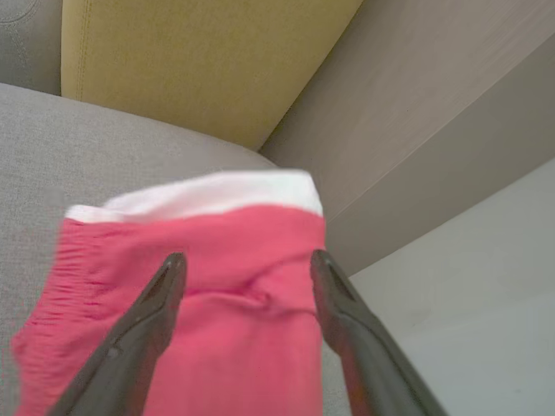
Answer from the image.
1. Which lies at a shorter distance from the camera: the spot at pixel column 448, row 337 or the spot at pixel column 139, row 103? Answer in a sentence.
That would be the spot at pixel column 139, row 103.
2. What's the camera's distance to the spot at pixel column 174, row 62? Tell me briefly.
13.8 inches from the camera.
3. Does the camera see the spot at pixel column 52, row 248 at a greater distance than the spot at pixel column 291, row 74?
No
4. So how far away from us is the spot at pixel column 241, row 61 in this picture? Tell me briefly.
Roughly 14.7 inches from the viewpoint.
5. What's the depth to the spot at pixel column 109, row 388? Tell me briefly.
Approximately 2.2 inches.
6. Between the spot at pixel column 174, row 62 and the spot at pixel column 448, row 337, what's the distance? Tell me briefly.
About 23.9 inches apart.
7. Please estimate how far the spot at pixel column 52, row 248 lies from the spot at pixel column 291, row 74. Tell me briefly.
Somewhere around 13.4 inches.
8. What distance is there between the spot at pixel column 139, row 103 and the spot at pixel column 109, row 388? Tell me briefly.
Roughly 15.5 inches in a straight line.
